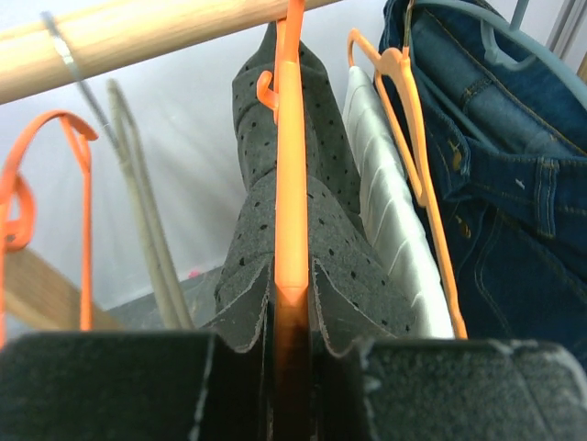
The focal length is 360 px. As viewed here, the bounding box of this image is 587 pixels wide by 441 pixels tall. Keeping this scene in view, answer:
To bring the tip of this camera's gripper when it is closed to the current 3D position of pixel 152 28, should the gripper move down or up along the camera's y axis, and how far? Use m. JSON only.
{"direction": "up", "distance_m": 0.111}

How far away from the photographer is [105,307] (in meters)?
0.728

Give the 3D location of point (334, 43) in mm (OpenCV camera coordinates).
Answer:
(52, -263, 527)

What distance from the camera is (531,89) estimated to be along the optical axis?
0.289m

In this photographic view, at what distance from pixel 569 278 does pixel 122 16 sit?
0.332 metres

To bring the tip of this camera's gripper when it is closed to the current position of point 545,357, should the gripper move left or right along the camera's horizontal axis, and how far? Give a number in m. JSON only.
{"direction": "right", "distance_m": 0.024}

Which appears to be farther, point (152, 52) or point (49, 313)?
point (49, 313)

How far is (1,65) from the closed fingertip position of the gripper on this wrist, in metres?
0.159

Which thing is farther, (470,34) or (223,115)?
(223,115)

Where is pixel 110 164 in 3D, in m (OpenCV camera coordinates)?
(-0.280, -0.085, 0.530)

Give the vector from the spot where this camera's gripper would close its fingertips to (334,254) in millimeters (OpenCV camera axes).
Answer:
(20, -2, 38)

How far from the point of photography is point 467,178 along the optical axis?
30.1cm

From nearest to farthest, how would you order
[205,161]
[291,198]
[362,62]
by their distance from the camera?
[291,198] < [362,62] < [205,161]

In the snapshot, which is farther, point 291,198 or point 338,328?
point 291,198

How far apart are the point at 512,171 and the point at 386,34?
0.192 metres

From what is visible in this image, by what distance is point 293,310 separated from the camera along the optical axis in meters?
0.096

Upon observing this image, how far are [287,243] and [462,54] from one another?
30.8 centimetres

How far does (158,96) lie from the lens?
19.11 inches

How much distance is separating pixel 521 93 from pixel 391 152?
0.375ft

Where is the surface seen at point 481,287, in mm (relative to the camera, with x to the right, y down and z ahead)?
(201, 72, 392)

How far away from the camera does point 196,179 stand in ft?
1.980

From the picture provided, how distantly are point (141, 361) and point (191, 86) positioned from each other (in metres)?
0.520

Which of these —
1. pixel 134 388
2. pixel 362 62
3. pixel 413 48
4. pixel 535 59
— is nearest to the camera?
pixel 134 388

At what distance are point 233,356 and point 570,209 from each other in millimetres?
272

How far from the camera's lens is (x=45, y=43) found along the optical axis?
161mm

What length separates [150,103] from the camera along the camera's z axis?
1.604ft

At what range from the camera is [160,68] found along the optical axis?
46.3 centimetres
